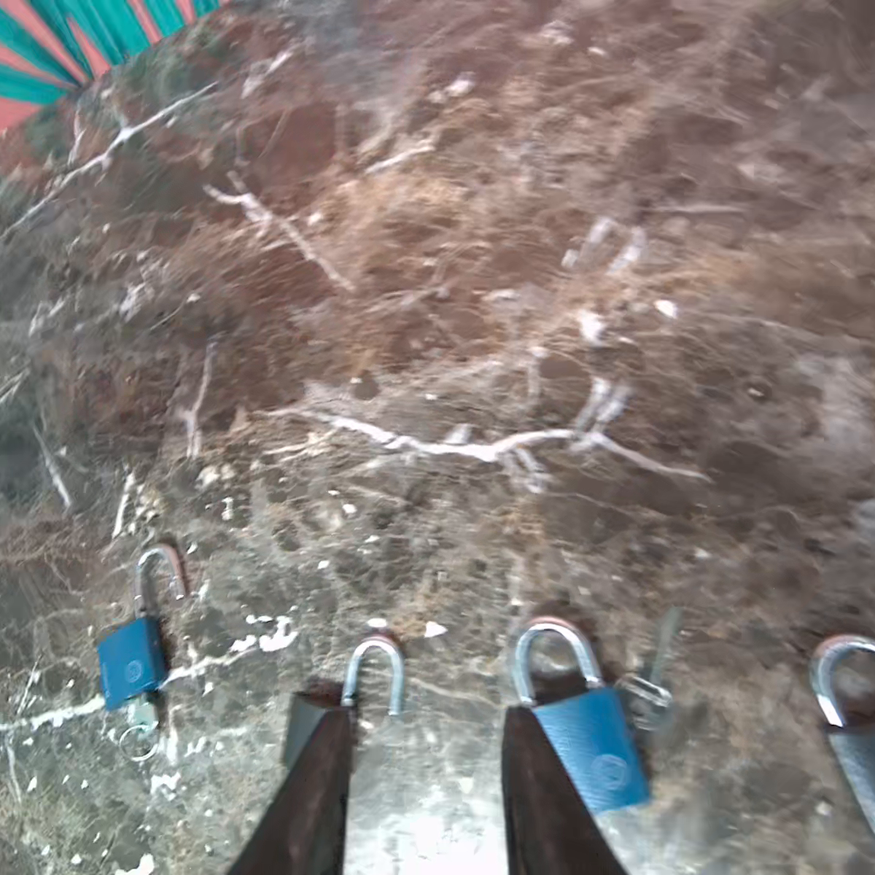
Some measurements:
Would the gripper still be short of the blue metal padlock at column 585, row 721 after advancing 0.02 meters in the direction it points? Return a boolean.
true
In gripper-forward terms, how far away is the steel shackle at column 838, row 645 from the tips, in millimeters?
51
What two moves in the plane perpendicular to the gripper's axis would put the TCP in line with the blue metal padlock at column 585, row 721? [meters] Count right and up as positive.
[+0.060, -0.071]
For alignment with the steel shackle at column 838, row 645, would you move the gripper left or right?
right
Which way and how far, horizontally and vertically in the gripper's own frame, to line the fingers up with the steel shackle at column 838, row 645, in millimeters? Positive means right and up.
[+135, -34]
